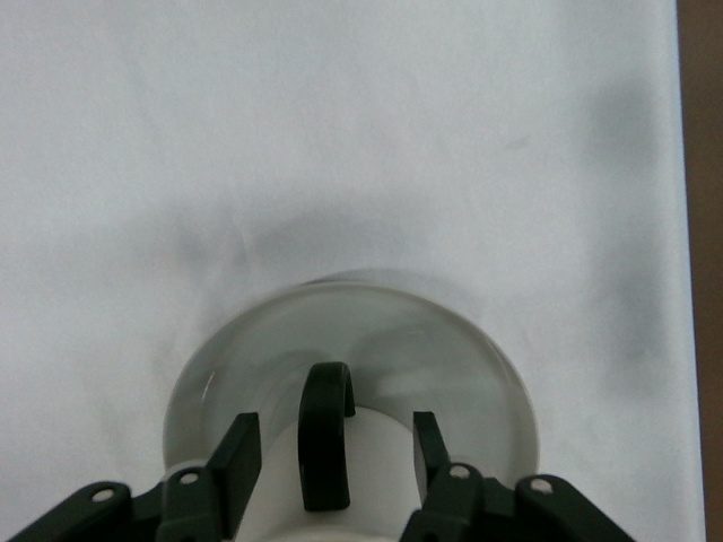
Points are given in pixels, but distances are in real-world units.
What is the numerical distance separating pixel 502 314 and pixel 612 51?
0.408ft

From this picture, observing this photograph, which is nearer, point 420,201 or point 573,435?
point 420,201

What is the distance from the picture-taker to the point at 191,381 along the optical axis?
221 millimetres

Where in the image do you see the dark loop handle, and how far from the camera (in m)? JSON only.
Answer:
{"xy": [325, 445], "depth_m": 0.145}

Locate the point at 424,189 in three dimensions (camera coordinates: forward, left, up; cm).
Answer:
(20.1, -2.7, 3.8)

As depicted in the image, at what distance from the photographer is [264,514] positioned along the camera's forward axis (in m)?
0.15

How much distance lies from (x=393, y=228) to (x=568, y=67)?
0.10 meters

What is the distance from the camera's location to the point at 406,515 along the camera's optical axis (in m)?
0.15

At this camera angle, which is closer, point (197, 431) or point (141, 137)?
point (141, 137)

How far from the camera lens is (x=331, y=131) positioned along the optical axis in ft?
0.65

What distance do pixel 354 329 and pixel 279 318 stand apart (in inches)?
1.45

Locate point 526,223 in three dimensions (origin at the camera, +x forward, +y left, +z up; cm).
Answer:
(20.2, -7.5, 2.3)

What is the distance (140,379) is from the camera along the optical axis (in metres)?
0.23

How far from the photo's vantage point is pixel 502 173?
19.8 centimetres

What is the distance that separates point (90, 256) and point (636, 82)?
0.27m

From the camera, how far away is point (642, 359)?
214mm

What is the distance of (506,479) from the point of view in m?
0.22
